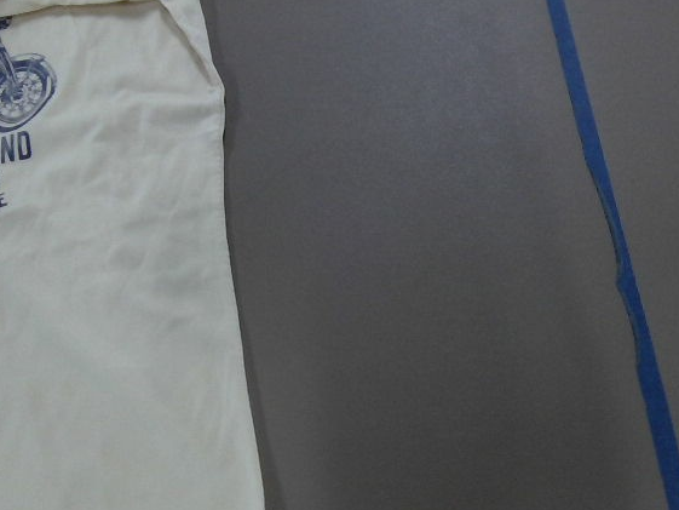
Q1. If you measured straight from the spot at (528,303) to the spot at (580,158) with a ruler, what would you get? Roughly is fine.
A1. 83 mm

Q2. Is the gap between the camera and the spot at (222,322) smaller than 620 mm?
A2. yes

Q3. The spot at (666,304) — depth? Roughly is fine.
A3. 266 mm

Q4. Estimate the camera's range to the spot at (528,303). Roughly is fine.
A4. 274 mm

Q5. Which is closer to where the photo was taken from, the spot at (327,454) or the spot at (568,56)?
A5. the spot at (327,454)

Q6. is the camera less than 200 mm away from the spot at (147,297)
A6. no

